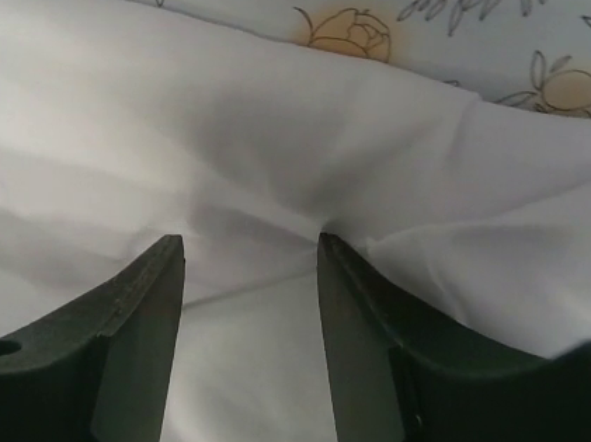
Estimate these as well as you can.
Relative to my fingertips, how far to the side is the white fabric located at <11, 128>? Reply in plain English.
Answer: Taken left-right from the claw, the white fabric located at <11, 128> is located 2.9 in left.
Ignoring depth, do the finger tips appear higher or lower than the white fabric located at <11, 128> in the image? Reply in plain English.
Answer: In the image, the finger tips appear lower than the white fabric located at <11, 128>.
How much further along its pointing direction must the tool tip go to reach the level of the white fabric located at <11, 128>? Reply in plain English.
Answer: Along where the gripper points, the separation between its tips and the white fabric located at <11, 128> is 1.5 in.
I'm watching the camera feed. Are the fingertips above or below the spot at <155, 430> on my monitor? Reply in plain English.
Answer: The fingertips appear above the spot at <155, 430> in the picture.
